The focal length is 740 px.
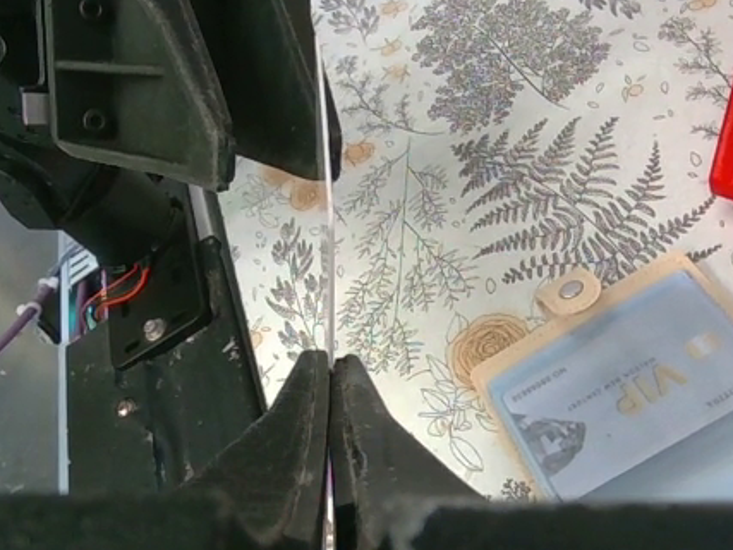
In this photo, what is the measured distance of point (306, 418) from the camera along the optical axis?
104mm

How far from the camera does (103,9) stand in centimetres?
19.4

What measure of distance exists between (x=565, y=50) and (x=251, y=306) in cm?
23.2

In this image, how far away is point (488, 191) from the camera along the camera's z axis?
39.4 centimetres

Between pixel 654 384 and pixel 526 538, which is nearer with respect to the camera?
pixel 526 538

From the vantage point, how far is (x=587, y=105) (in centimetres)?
39.6

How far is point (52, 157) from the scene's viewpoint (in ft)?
1.294

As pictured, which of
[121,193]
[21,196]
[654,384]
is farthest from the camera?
[121,193]

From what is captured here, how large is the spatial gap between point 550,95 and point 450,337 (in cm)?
15.5

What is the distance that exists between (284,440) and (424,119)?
1.232ft

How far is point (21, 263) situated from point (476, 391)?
411 mm

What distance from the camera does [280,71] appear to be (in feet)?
0.601

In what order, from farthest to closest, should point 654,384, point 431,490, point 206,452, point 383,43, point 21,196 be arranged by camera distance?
point 383,43
point 21,196
point 206,452
point 654,384
point 431,490

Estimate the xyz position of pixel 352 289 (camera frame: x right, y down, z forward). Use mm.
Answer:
(-8, 8, 399)

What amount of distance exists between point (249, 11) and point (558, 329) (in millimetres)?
196

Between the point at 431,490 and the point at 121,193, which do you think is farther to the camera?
the point at 121,193

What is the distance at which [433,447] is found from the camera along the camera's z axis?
326 mm

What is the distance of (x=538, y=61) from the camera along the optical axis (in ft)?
1.422

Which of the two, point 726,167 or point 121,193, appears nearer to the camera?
point 726,167

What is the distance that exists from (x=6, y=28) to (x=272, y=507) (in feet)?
0.975

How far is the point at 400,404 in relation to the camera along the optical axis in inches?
13.60

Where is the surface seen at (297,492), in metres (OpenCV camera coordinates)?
(-0.007, 0.023, 0.078)

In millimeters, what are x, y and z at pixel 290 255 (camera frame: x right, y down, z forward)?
(-45, -12, 438)
